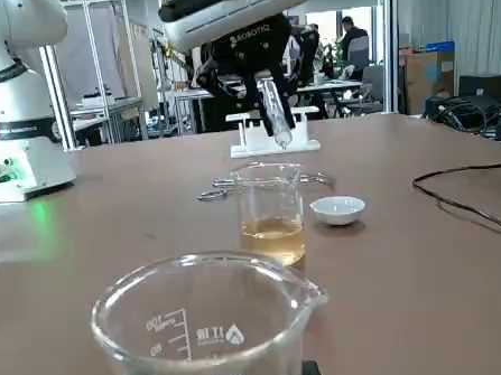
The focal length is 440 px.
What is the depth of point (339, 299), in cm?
38.8
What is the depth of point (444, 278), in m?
0.403
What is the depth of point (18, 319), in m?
0.412
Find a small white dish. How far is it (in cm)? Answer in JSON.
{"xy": [337, 209], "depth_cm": 55.5}
